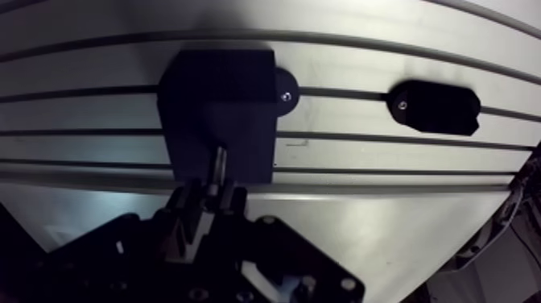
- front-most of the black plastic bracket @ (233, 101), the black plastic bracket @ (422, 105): the black plastic bracket @ (233, 101)
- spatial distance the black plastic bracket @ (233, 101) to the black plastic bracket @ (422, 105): 16.7 cm
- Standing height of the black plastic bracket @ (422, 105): 3.8 cm
